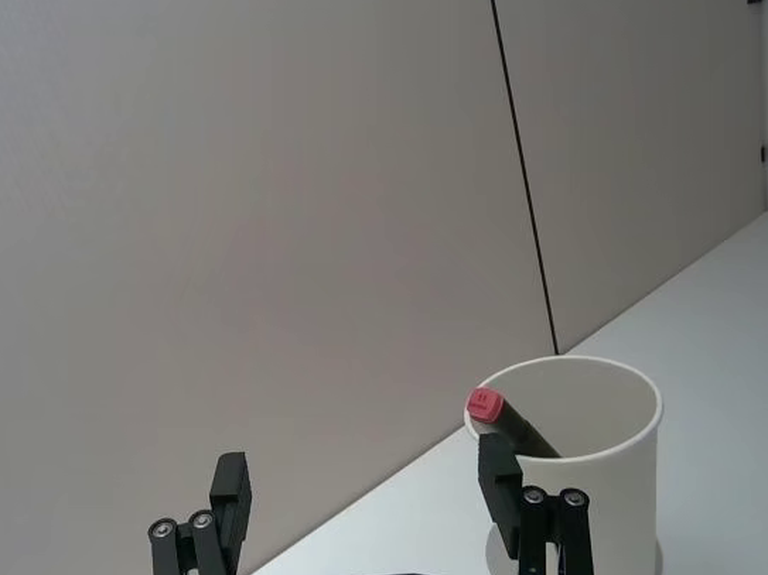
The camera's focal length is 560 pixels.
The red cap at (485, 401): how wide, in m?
0.013 m

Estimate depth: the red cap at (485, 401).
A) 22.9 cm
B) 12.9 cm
A)

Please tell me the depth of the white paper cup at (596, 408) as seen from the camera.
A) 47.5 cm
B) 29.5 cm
B)

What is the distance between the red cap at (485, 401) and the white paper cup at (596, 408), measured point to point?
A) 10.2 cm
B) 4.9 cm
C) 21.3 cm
A)

